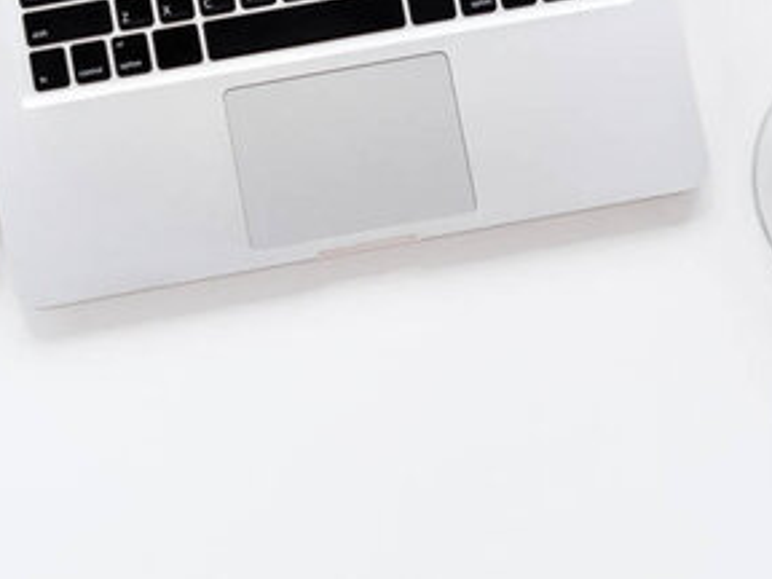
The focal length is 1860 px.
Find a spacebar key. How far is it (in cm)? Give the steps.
Position in the image: (304, 25)
Edges: (207, 41), (406, 9)
Apparent span = sqrt((406 - 207)^2 + (41 - 9)^2) = 202 px
Actual span ≈ 9.4 cm
Distance = focal length * actual span / apparent span = 1860 * 9.4 / 202 = 86.6 cm
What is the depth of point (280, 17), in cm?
87.2
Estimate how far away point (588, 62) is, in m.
0.877
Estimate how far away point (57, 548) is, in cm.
90.6
